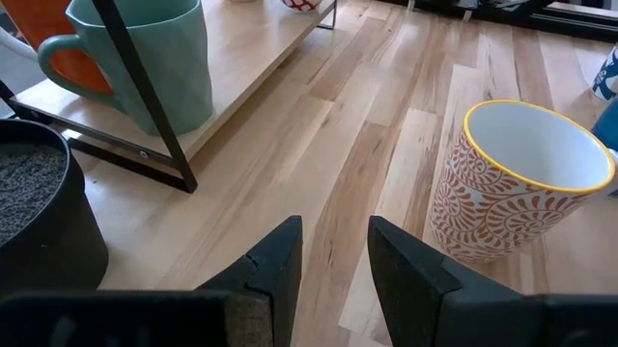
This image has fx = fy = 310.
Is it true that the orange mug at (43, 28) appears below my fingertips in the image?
No.
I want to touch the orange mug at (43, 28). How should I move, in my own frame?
Left: 22.9 cm, up: 8.3 cm, forward: 18.2 cm.
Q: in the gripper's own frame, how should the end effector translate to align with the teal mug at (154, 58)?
Left: 12.0 cm, up: 5.9 cm.
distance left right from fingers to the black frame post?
Left: 11.4 cm.
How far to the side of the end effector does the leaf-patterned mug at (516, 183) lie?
Right: 10.5 cm.
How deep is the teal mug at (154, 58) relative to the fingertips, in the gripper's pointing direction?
13.5 cm.
